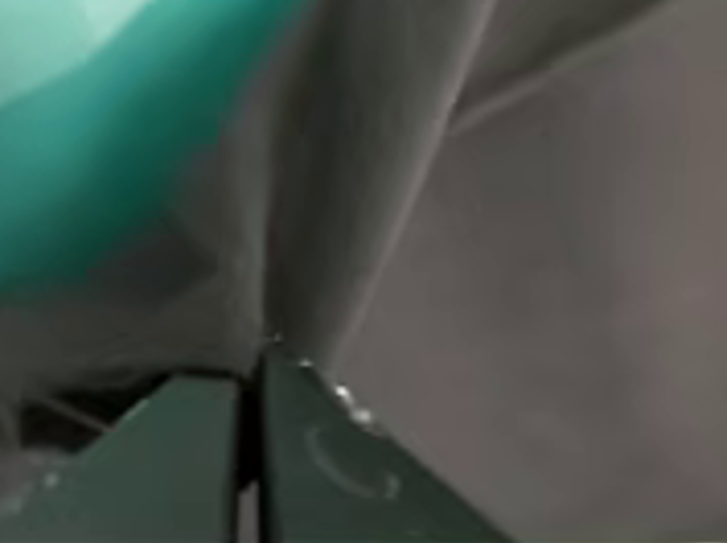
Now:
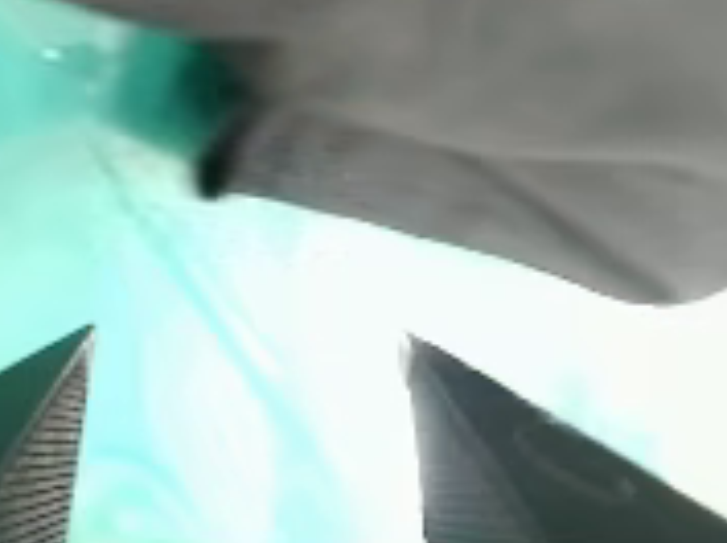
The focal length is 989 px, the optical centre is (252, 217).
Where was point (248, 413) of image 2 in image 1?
out of view
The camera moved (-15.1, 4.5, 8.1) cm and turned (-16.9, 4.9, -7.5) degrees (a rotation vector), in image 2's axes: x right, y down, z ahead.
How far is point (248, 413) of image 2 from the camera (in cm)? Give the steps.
Match in image 1: out of view, so can't triangulate
Estimated depth ≈ 27.6 cm
